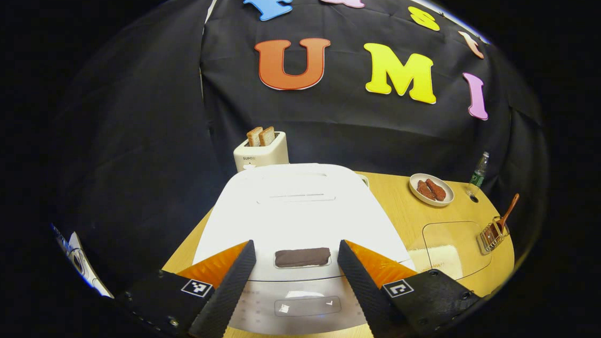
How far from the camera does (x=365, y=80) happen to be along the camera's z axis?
553 millimetres

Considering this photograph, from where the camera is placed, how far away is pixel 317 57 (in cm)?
53.7

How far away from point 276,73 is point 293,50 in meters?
0.140

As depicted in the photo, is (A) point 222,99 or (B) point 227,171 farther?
(B) point 227,171

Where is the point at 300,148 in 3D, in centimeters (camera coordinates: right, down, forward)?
(-0.1, -9.9, 70.7)

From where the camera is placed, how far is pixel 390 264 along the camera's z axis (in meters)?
0.094

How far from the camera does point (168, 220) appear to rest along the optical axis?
1.813ft

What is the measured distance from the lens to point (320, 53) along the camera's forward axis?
1.726 ft

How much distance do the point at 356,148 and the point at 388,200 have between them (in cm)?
30.2

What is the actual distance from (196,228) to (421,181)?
0.744 m

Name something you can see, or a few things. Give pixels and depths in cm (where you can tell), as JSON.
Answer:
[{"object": "clear container", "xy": [455, 245]}, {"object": "cooker", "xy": [295, 217]}, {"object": "spoon", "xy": [503, 220]}, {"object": "dark button", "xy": [302, 257], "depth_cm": 14.7}]

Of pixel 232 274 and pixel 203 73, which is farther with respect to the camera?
pixel 203 73

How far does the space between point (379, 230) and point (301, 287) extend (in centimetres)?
11.1

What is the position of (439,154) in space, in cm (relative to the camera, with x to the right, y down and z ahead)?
(65.5, -9.2, 60.1)

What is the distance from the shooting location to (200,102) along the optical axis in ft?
1.958

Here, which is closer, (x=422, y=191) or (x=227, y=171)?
(x=422, y=191)

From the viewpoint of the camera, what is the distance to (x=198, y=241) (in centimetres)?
31.0

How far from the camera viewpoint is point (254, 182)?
0.926ft
